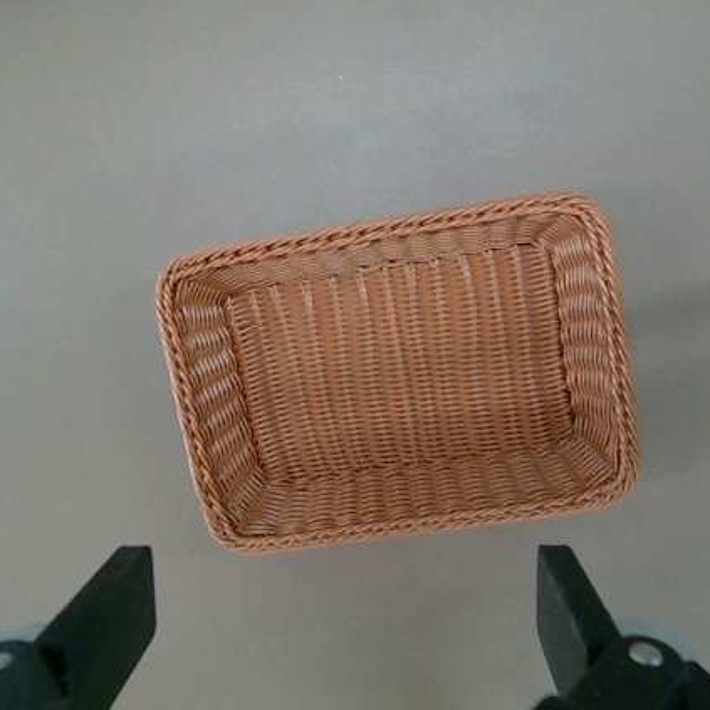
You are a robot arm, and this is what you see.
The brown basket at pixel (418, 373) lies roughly 0.39 m from the fingertips.
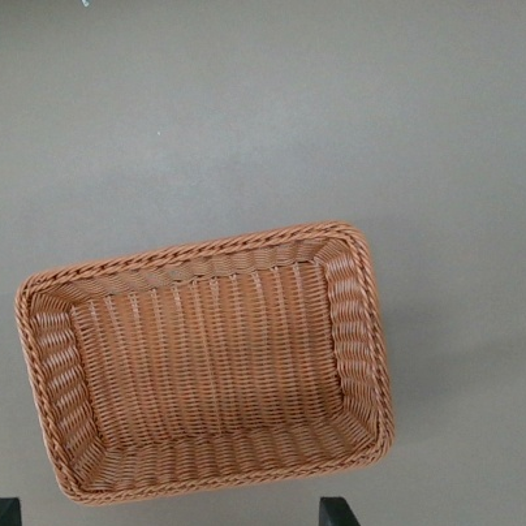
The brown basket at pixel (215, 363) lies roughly 0.38 m from the fingertips.
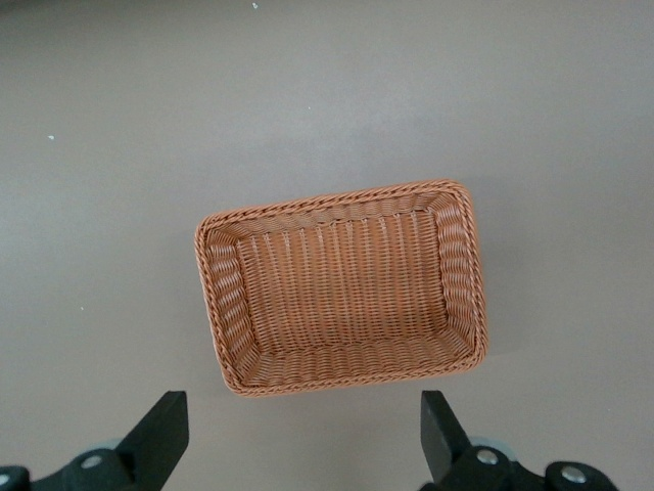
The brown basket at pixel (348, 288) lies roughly 0.38 m from the fingertips.
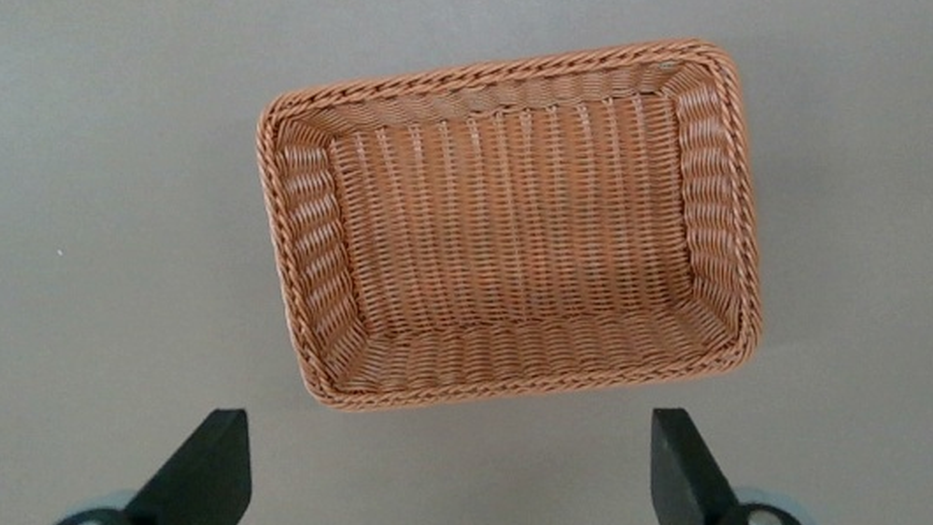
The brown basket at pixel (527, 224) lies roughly 0.38 m from the fingertips.
